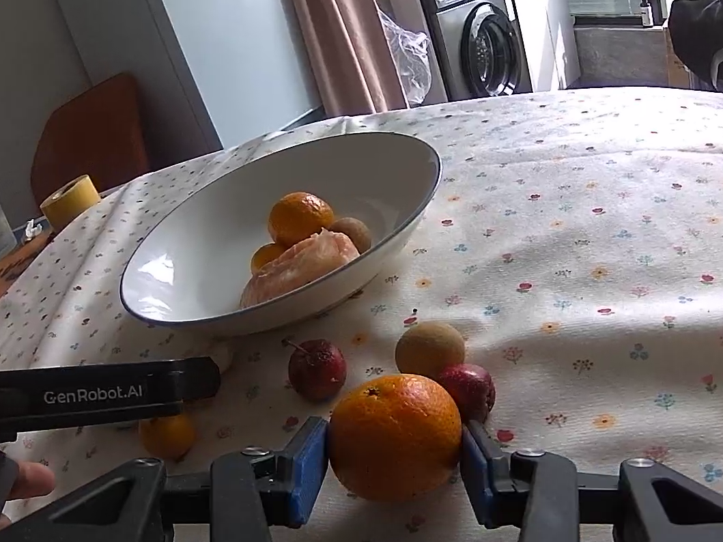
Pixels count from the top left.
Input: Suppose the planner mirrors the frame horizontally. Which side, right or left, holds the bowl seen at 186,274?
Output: right
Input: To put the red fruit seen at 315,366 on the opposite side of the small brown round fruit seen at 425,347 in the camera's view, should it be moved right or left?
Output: right
